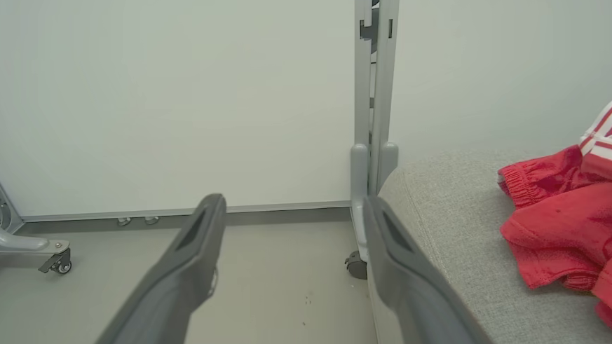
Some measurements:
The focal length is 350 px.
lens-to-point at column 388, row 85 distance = 75 centimetres
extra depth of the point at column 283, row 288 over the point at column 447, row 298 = 67 centimetres
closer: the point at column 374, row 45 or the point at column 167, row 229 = the point at column 374, row 45
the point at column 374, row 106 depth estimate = 77 centimetres
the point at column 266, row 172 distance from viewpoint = 85 centimetres
